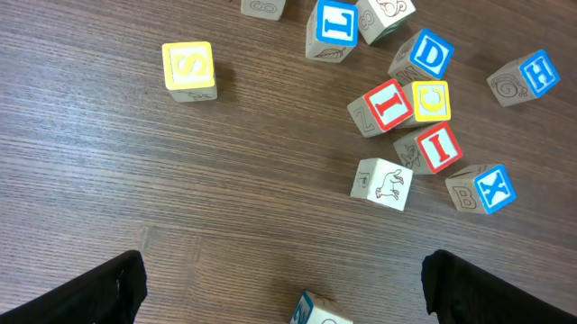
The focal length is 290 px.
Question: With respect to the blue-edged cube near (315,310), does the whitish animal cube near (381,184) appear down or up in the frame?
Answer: up

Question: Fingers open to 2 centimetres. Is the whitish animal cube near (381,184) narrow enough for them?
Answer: no

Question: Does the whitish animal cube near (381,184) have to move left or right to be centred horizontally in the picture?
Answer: left

